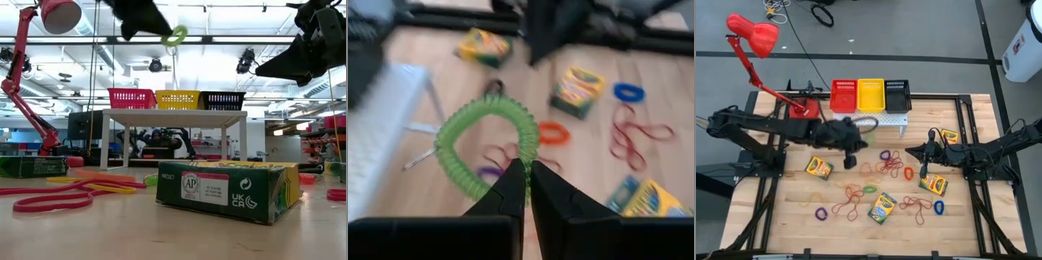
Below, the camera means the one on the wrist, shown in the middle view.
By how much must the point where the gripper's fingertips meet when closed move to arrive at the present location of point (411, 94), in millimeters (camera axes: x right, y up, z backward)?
(-130, 61, -151)

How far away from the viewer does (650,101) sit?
463mm

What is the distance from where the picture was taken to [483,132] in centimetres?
40.1

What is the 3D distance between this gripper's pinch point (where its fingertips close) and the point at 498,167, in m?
0.262

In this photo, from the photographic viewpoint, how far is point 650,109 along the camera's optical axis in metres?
0.453

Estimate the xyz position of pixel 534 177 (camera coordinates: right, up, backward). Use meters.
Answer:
(0.005, -0.018, -0.088)

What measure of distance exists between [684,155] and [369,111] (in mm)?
465

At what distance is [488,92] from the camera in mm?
448

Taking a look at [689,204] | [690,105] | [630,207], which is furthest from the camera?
[690,105]

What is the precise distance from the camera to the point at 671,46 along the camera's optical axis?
0.538 metres

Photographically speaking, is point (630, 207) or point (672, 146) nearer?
point (630, 207)

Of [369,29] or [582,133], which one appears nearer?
[369,29]

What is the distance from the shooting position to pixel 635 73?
50.5 centimetres

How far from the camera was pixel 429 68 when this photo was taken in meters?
0.483

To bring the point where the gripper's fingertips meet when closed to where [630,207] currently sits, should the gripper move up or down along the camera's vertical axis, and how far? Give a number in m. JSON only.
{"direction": "down", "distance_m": 0.082}

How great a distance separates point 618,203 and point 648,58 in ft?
1.174

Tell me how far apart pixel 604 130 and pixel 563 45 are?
202 mm

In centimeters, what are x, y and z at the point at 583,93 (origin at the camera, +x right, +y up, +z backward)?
(11.1, 6.5, -42.7)

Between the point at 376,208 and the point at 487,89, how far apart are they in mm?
275

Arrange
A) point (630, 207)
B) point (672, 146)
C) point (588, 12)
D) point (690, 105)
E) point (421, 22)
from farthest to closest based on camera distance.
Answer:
point (421, 22) > point (690, 105) > point (672, 146) > point (630, 207) > point (588, 12)

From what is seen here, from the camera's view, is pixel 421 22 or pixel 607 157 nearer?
pixel 607 157

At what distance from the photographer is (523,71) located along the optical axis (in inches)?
19.38

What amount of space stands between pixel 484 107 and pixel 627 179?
0.318 metres

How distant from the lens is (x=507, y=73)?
0.486 metres

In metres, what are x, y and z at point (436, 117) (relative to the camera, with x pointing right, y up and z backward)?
(-0.152, 0.023, -0.411)

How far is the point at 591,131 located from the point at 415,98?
0.952 feet

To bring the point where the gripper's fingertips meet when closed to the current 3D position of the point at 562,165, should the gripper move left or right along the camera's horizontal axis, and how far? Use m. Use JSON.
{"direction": "right", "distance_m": 0.062}
